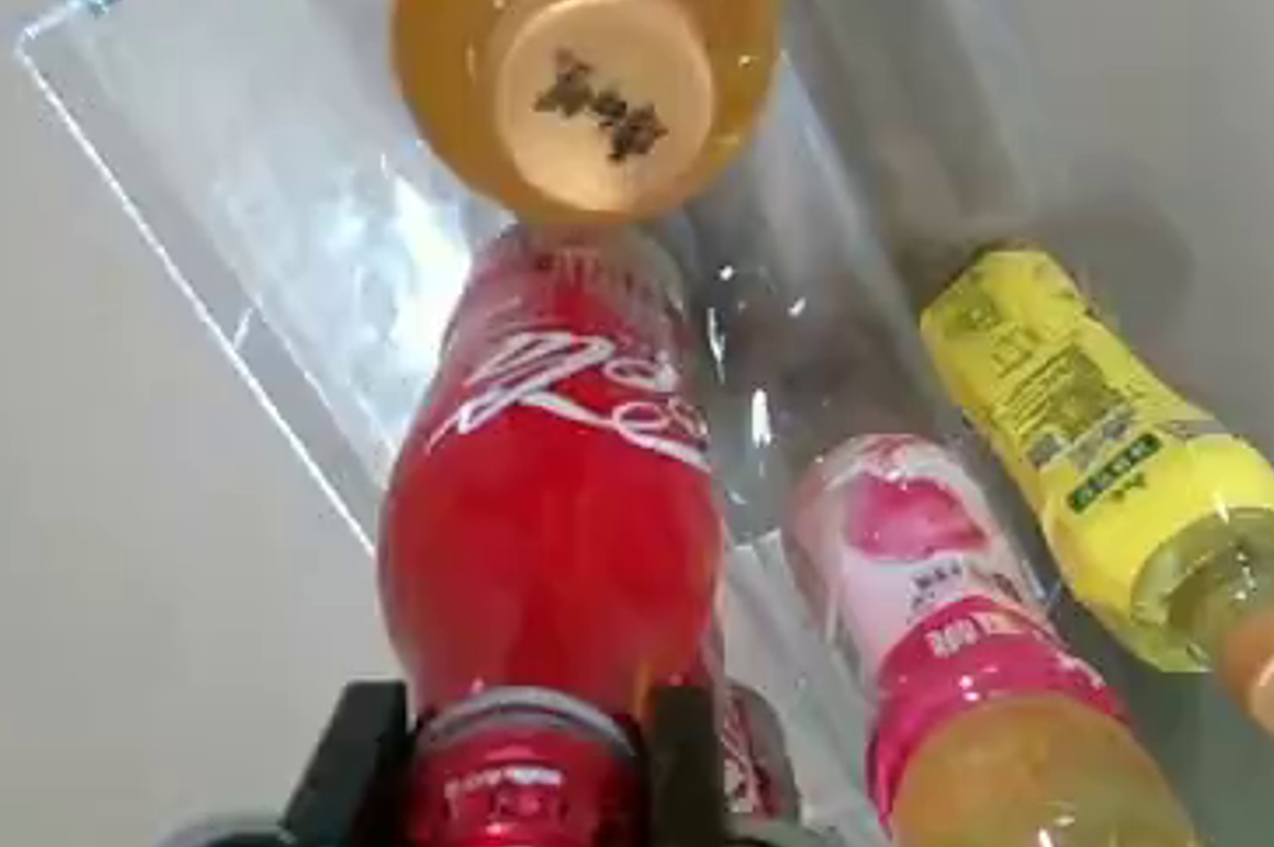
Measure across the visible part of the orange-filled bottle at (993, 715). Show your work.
Real size ≈ 5.9 cm
Edge pixels: (874, 791), (1078, 663)
Apparent size = √((1078 - 874)² + (791 - 663)²) = 241 px
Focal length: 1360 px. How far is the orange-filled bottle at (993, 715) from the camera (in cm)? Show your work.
Depth = focal length · real size / apparent size = 1360 · 5.9 / 241 = 33.3 cm
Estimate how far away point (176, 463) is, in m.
0.521
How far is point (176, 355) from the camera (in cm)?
50.4
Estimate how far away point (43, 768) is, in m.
0.570
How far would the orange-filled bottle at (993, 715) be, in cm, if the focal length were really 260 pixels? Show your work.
Depth = focal length · real size / apparent size = 260 · 5.9 / 241 = 6.4 cm
